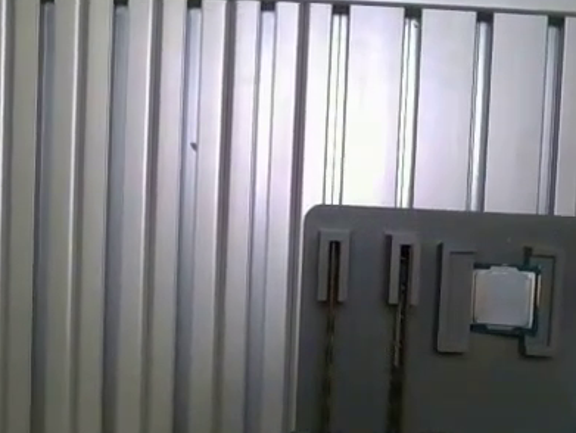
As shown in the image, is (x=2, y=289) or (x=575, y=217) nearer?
(x=575, y=217)

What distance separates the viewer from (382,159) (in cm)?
31.8

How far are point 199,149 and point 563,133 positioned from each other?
199mm

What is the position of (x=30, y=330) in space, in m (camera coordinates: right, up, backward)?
(-0.141, -0.063, -0.324)

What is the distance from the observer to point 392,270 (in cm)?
28.9

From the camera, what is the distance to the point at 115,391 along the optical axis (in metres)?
0.32

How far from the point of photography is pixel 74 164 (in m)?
0.33

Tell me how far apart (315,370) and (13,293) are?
0.17m

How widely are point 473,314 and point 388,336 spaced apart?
0.153 feet

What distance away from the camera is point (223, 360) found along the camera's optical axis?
0.32 m

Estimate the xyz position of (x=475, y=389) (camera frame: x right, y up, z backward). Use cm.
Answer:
(10.1, -9.3, -30.2)

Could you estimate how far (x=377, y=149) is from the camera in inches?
12.53

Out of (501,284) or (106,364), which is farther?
(106,364)

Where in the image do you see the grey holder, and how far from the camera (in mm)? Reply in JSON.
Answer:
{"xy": [489, 396], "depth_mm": 301}

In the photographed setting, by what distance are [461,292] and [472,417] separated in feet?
0.23

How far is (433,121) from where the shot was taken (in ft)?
1.04

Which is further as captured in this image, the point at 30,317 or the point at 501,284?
the point at 30,317

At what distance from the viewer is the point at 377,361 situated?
0.30 m
